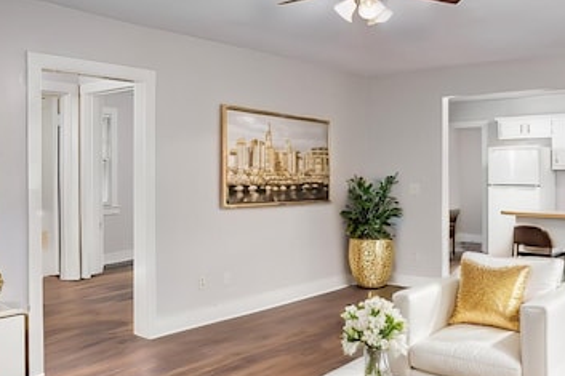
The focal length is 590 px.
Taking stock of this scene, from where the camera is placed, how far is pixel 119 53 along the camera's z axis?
4735 millimetres

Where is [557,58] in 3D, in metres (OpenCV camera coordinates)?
(2.72, -1.28, 5.65)

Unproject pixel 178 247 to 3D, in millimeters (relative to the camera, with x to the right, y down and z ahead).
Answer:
(-873, 507, 5160)

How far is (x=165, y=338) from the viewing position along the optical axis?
4.92m

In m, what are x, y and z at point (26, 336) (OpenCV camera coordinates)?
(-1.50, 0.88, 3.66)

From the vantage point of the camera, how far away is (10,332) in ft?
11.8

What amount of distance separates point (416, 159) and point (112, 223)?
4.51 m

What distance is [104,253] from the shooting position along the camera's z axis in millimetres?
8579

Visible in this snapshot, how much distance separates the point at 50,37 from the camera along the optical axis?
4298mm

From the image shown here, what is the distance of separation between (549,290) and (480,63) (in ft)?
11.4

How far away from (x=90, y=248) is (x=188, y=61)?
138 inches

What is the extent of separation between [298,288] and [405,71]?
2749 millimetres

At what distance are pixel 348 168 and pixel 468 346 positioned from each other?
4.09 metres

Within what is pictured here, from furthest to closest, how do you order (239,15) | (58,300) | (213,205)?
(58,300)
(213,205)
(239,15)

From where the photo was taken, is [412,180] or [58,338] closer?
[58,338]

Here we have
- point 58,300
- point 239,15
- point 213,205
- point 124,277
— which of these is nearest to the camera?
point 239,15

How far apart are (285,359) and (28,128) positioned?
2357 millimetres

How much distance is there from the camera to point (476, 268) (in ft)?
11.5

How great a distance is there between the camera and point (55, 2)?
14.0 ft

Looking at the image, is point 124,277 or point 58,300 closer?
point 58,300

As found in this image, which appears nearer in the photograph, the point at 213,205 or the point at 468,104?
the point at 213,205

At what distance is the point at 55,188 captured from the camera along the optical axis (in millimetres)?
8038

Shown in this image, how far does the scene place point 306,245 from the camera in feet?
21.1
